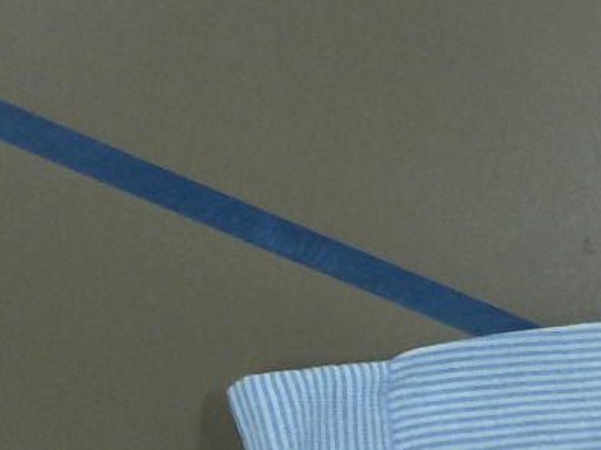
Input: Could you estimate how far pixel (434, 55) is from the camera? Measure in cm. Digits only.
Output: 22.6
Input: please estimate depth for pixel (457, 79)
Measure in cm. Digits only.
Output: 22.6
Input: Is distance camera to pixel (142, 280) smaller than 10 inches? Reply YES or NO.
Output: YES
